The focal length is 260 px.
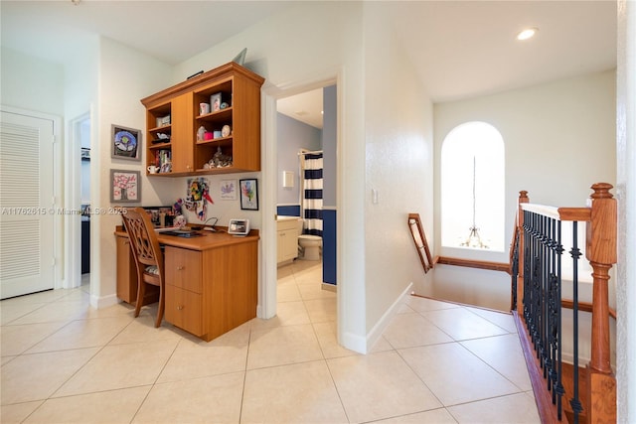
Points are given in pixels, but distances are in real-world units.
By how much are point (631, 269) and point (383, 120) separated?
1.80 m

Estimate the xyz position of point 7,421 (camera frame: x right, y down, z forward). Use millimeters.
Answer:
(-1523, 1029, 1264)

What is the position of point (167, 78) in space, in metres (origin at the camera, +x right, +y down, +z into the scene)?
(-1.77, -1.56, 3.03)

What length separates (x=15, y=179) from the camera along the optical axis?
2771mm

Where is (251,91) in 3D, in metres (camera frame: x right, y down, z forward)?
(-0.57, -1.04, 2.22)

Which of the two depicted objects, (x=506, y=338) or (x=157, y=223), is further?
(x=157, y=223)

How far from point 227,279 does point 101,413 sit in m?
0.98

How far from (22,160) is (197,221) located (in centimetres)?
201

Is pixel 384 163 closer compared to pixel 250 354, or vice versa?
pixel 250 354

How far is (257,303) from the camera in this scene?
2363 mm

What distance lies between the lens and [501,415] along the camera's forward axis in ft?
4.30

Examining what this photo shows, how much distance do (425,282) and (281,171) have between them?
3161mm

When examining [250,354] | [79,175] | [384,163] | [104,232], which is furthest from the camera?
[79,175]

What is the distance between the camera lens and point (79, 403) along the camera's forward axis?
4.50 ft

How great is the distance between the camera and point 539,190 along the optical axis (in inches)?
143

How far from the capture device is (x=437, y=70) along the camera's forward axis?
3.14 m

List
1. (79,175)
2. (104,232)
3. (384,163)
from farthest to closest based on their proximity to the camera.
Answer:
(79,175), (104,232), (384,163)

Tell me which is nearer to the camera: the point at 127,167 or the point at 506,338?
the point at 506,338

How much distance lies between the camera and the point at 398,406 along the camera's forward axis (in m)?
1.37

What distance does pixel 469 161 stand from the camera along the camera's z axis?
4.46 metres

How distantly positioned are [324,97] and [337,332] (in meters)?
2.60

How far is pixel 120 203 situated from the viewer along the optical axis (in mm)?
2658

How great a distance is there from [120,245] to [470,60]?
167 inches
